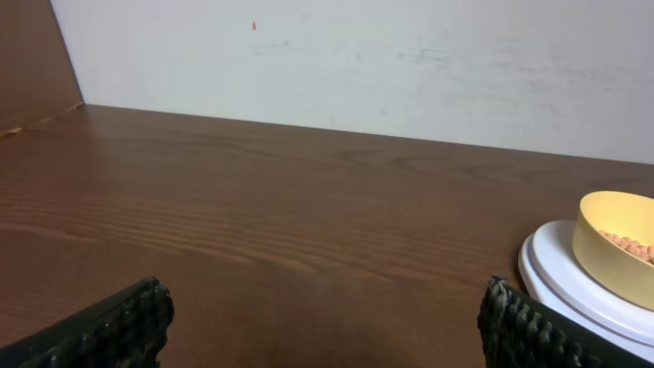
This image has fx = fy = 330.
- which nearer pixel (5, 103) or pixel (123, 197): pixel (123, 197)
- sensor-to-pixel (243, 339) distance (cm): 26
- estimated depth of pixel (533, 144) (cm): 59
- pixel (457, 143) distance from viewpoint (cm): 60
- pixel (133, 39) camera range (cm): 57
- lens-to-pixel (566, 34) distance (cm): 50
- pixel (123, 197) to pixel (5, 103) dist (cm): 31
